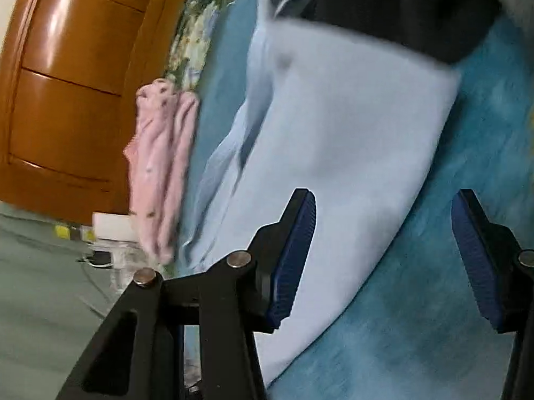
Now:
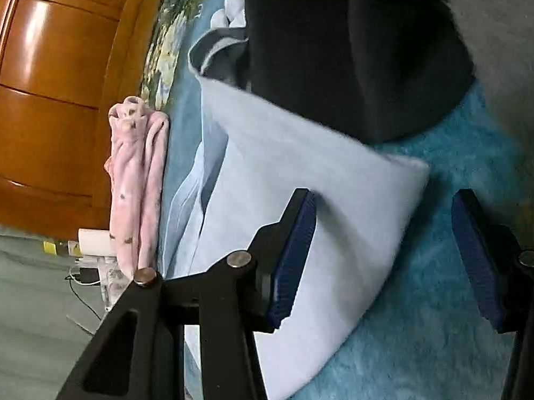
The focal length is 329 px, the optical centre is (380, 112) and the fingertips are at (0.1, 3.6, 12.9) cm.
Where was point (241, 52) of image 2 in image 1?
[307, 5]
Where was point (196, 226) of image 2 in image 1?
[230, 186]
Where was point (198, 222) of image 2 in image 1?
[232, 181]
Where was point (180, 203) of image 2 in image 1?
[217, 162]
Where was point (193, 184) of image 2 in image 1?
[232, 143]
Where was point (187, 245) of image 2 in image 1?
[218, 206]
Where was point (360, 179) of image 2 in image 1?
[407, 90]
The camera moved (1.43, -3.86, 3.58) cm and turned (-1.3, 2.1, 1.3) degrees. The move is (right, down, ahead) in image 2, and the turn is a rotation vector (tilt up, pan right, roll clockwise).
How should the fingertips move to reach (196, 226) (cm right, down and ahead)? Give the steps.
Same point in image 1: (230, 186)
Lens distortion: too large to triangulate
Estimated depth: about 26.8 cm
Right of the camera: about -17.8 cm
Down from the camera: about 11.1 cm
Offset = (right, down, depth) - fingertips = (-17.8, 11.1, 26.8) - (0.1, 3.6, 12.9) = (-17.9, 7.5, 13.9) cm
Between the fingers? no
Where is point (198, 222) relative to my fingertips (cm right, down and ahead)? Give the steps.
Same point in image 1: (232, 181)
Lens distortion: too large to triangulate
Estimated depth: about 26.5 cm
Right of the camera: about -17.3 cm
Down from the camera: about 10.5 cm
Offset = (right, down, depth) - fingertips = (-17.3, 10.5, 26.5) - (0.1, 3.6, 12.9) = (-17.4, 6.9, 13.6) cm
Between the fingers? no
